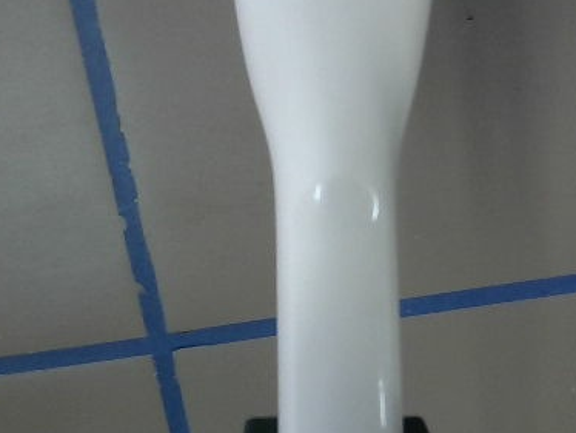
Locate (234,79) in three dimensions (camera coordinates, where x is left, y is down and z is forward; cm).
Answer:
(2.2, -5.7, 29.3)

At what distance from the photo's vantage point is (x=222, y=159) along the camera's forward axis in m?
0.306

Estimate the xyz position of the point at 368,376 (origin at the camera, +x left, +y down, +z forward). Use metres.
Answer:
(-0.015, 0.030, 0.134)

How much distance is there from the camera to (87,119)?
0.296 metres

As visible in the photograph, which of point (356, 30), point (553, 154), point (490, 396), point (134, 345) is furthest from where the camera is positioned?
point (490, 396)

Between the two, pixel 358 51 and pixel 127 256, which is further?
pixel 127 256

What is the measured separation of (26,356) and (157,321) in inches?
2.55

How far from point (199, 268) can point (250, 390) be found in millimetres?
71

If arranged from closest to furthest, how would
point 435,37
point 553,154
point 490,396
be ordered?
point 435,37
point 553,154
point 490,396

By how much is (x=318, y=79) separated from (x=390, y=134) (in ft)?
0.059

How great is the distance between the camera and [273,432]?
0.488 feet

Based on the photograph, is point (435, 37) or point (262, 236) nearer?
point (435, 37)

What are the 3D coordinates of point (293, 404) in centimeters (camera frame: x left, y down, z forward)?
(-0.1, 3.5, 13.5)

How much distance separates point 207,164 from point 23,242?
0.293 ft

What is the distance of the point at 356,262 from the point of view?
0.134 meters

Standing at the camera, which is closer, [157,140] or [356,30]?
[356,30]

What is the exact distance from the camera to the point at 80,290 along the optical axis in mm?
326

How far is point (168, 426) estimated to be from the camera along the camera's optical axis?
1.179ft

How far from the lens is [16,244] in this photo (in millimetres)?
316

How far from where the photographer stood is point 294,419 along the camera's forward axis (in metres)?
0.135

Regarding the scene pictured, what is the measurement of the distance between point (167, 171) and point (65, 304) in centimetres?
8.1

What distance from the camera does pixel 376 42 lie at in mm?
134

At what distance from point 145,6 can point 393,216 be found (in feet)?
0.591
